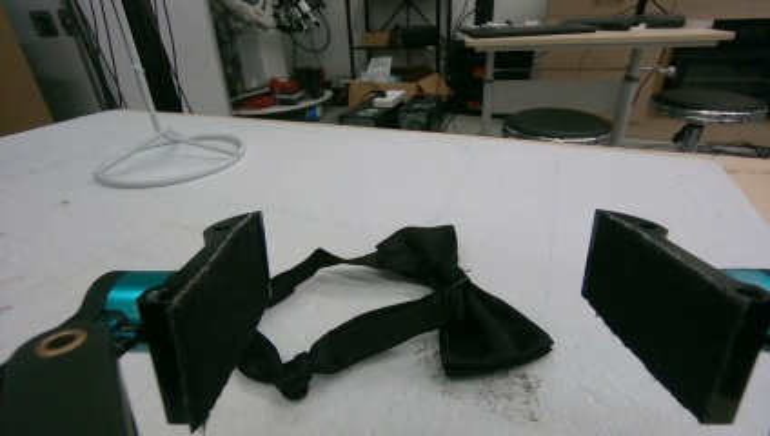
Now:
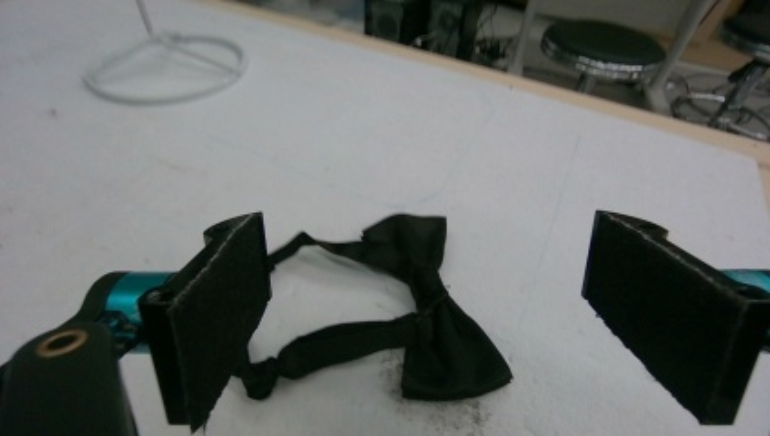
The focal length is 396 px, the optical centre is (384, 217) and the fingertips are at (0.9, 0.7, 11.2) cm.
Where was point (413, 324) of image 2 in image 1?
[443, 299]
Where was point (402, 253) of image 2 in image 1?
[418, 254]
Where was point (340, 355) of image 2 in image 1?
[373, 343]
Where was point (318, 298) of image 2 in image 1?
[341, 308]
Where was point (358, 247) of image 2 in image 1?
[375, 257]
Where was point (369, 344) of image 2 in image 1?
[401, 327]
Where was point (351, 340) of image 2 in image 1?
[382, 325]
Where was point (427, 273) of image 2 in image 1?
[446, 265]
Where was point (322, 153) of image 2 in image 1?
[325, 201]
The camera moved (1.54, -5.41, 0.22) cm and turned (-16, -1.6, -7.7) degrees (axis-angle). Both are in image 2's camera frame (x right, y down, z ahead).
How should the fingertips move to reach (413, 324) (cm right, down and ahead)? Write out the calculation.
Match in image 1: (443, 299)
Lens distortion: small
With the camera's turn undone = (443, 299) rotated by (16, 1.6, 7.7) degrees = (449, 195)
Parallax in y = 195 - 324 = -129 px
Pixels from centre = 195 - 217 = -22 px
Depth = (focal length × move down - pixels from centre × move ahead) / parallax = (396 × (-5.41) - (-22) × 0.22) / (-129) = (-2142.36 - (-4.84)) / (-129) = -2137.52 / (-129) = 16.6 cm
Right of the camera = (x - centre x) × depth / focal length = (413 - 384) × 16.6 / 396 = 1.2 cm
Down from the camera = (y - centre y) × depth / focal length = (324 - 217) × 16.6 / 396 = 4.5 cm
From the fingertips = (right, down, depth) - fingertips = (1.2, 4.5, 16.6) - (0.9, 0.7, 11.2) = (0.3, 3.8, 5.4) cm
Between the fingers? no
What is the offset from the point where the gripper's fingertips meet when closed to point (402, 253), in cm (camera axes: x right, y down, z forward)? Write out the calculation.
Match in image 1: (418, 254)
Lens distortion: small
With the camera's turn undone = (418, 254) rotated by (16, 1.6, 7.7) degrees = (432, 148)
Parallax in y = 148 - 253 = -105 px
Pixels from centre = 148 - 217 = -69 px
Depth = (focal length × move down - pixels from centre × move ahead) / parallax = (396 × (-5.41) - (-69) × 0.22) / (-105) = (-2142.36 - (-15.18)) / (-105) = -2127.18 / (-105) = 20.3 cm
Right of the camera = (x - centre x) × depth / focal length = (402 - 384) × 20.3 / 396 = 0.9 cm
Down from the camera = (y - centre y) × depth / focal length = (253 - 217) × 20.3 / 396 = 1.8 cm
From the fingertips = (right, down, depth) - fingertips = (0.9, 1.8, 20.3) - (0.9, 0.7, 11.2) = (0.0, 1.1, 9.1) cm
Between the fingers? no
